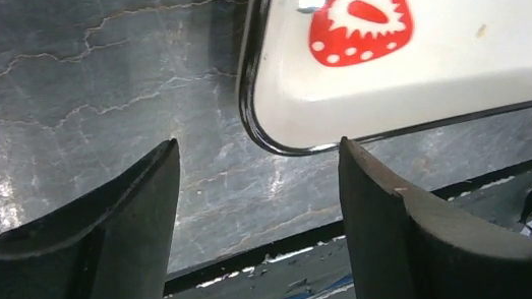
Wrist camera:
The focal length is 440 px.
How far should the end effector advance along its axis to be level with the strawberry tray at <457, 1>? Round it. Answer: 3 inches forward.
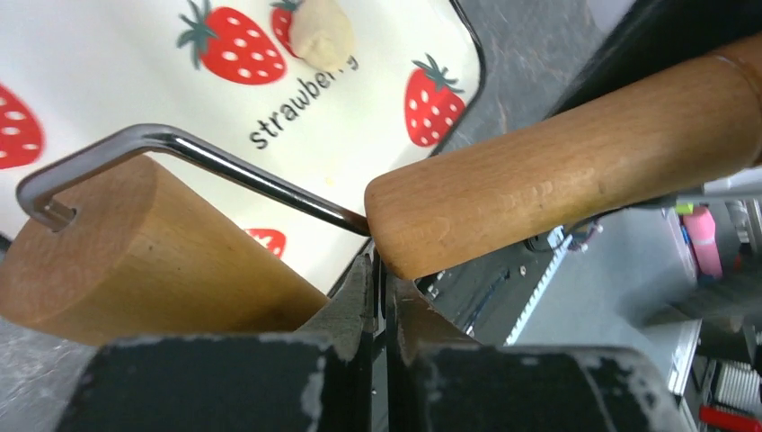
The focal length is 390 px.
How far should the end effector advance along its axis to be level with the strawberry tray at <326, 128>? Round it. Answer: 6 inches forward.
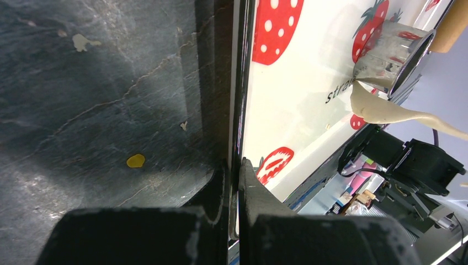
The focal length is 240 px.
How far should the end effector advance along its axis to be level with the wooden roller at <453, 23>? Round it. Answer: 9 inches forward.
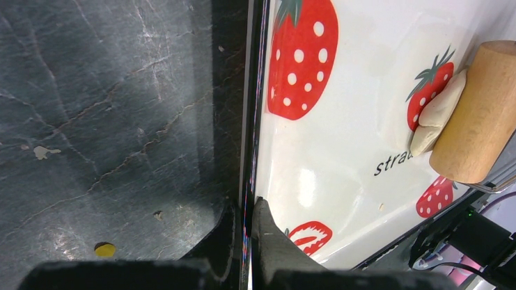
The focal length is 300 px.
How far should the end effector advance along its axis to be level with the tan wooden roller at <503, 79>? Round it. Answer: 3 inches forward.
